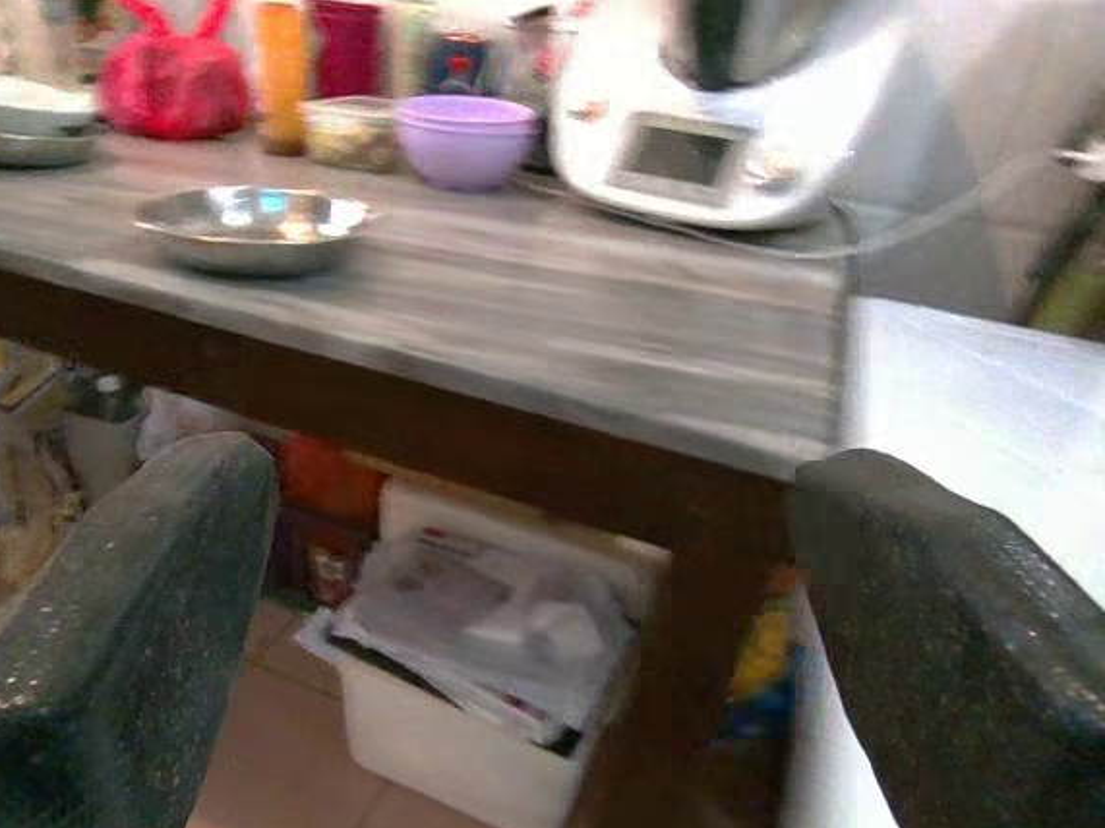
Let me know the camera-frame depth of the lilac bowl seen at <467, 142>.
781 millimetres
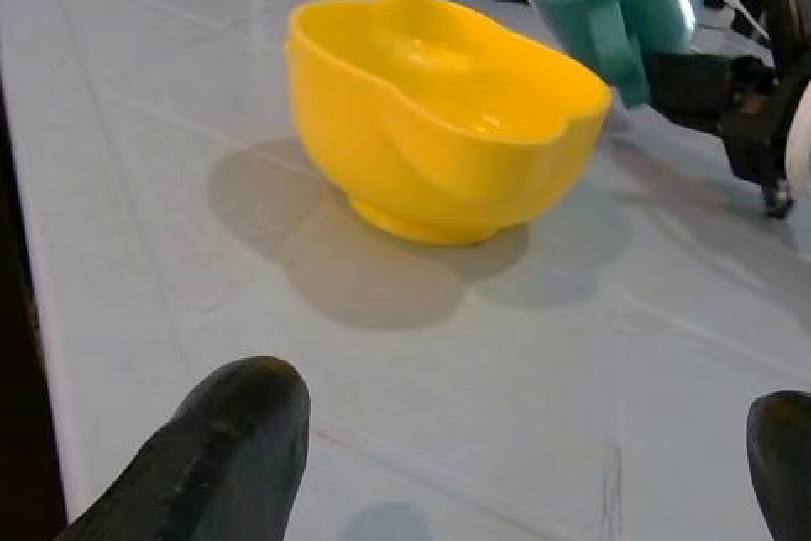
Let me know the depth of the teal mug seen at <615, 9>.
309 millimetres
